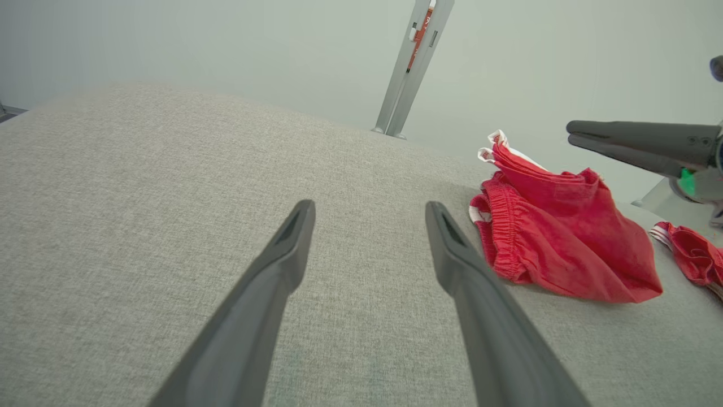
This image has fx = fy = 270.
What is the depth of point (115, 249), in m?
0.173
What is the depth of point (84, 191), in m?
0.200
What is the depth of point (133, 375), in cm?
13.2
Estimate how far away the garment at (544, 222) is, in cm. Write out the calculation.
Actual span ≈ 17.1 cm
Opposite edges: (478, 194), (655, 269)
Span in the image = √((655 − 478)² + (269 − 194)²) = 192 px
Distance from the camera = focal length × actual span / span in the image = 270 × 17.1 / 192 = 24.0 cm
